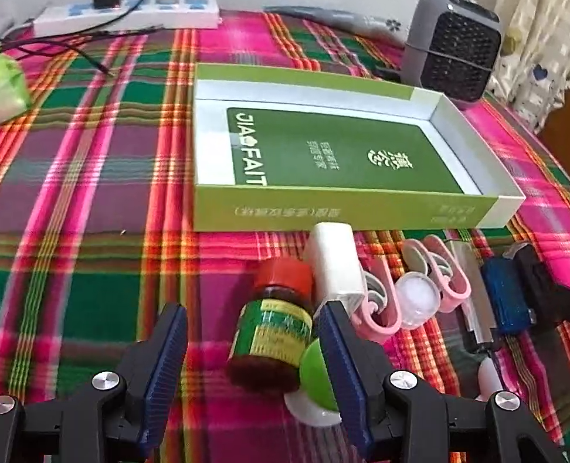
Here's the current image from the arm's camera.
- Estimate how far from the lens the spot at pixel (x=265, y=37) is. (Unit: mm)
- Approximately 422 mm.
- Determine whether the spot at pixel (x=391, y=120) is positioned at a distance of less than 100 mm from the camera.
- no
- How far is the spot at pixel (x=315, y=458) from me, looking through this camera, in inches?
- Depth: 5.1 in.
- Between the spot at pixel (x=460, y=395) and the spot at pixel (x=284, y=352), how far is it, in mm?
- I get 106 mm.
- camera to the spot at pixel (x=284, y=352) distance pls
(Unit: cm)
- 13.0 cm, roughly.
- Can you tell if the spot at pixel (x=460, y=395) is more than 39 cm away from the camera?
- no
